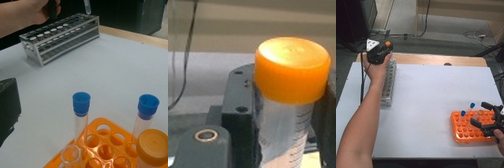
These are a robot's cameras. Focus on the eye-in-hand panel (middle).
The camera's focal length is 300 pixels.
Q1. Kindly provide the distance between the orange-capped tube at (287, 128) and pixel (204, 113). Measure in metres.
A1. ~1.50 m

Q2. Quick one: depth of the orange-capped tube at (287, 128)? Measure in metres.
A2. ~0.10 m

Q3. How far back from pixel (265, 62) is pixel (194, 112) along the optical axis? Measure in metres.
A3. ~1.47 m

Q4. How far away from the viewer does pixel (183, 80) sit? Measure in metres.
A4. ~1.45 m

Q5. For this photo, is pixel (299, 35) or pixel (175, 6) closer to the camera?
A5. pixel (175, 6)

Q6. Is pixel (238, 24) less than 2.5 m out from the lens? (Y/N)
A6. Y

Q7. How long would a straight line from pixel (175, 6) to pixel (265, 62) be? Measure in metres.
A7. ~1.29 m

